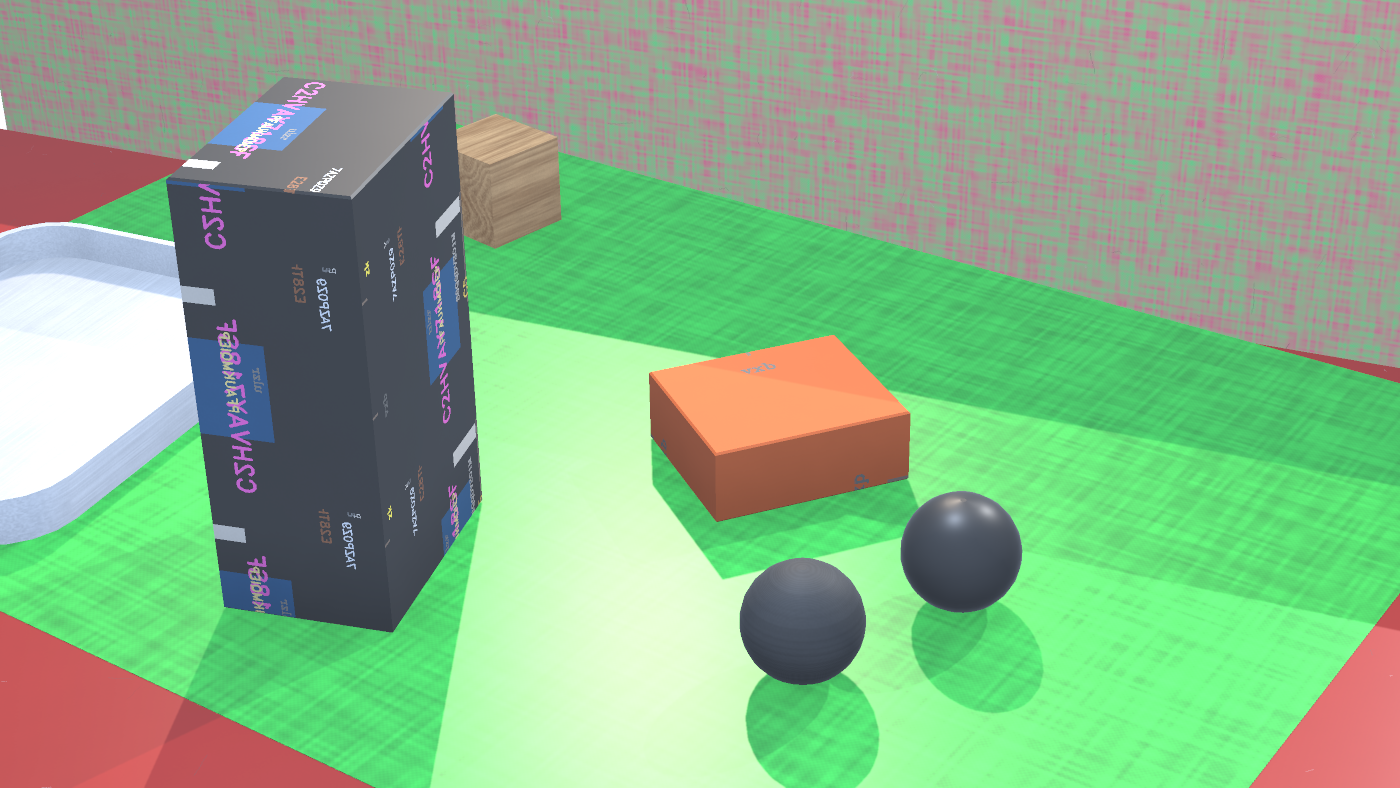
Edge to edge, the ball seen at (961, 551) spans 4 cm.
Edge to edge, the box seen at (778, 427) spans 9 cm.
